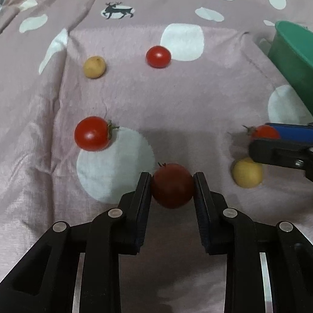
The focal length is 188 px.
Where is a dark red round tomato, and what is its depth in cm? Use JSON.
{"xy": [172, 185], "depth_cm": 10.5}
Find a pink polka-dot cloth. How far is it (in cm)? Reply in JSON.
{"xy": [205, 103], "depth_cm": 20.4}
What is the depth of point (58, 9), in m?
0.30
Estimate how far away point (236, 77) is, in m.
0.23
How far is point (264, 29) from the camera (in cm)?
37.4
